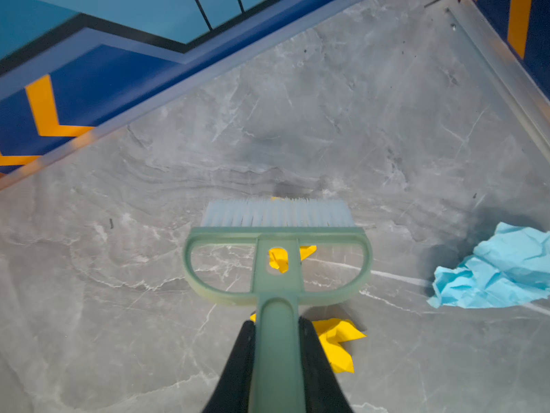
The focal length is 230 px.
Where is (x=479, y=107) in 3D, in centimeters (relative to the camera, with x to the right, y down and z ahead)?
(17.4, -7.8, 19.2)

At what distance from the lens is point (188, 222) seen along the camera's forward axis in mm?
225

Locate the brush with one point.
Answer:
[278,236]

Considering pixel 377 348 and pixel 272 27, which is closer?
pixel 377 348

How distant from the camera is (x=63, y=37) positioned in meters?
0.200

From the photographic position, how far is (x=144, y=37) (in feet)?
0.732

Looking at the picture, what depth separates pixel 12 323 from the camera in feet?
0.798

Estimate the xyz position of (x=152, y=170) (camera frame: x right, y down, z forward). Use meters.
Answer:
(-0.128, -0.035, 0.242)

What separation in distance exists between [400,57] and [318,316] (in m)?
0.231

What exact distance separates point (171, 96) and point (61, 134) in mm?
155

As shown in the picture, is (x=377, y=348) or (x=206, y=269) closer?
(x=377, y=348)

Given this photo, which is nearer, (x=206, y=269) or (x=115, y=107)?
(x=206, y=269)

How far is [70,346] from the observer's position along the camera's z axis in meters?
0.227

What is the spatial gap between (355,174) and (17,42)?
30.3 centimetres

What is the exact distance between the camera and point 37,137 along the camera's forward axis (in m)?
0.277

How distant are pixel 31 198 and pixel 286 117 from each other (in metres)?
0.300

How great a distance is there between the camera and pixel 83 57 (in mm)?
219

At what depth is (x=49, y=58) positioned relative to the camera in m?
0.210
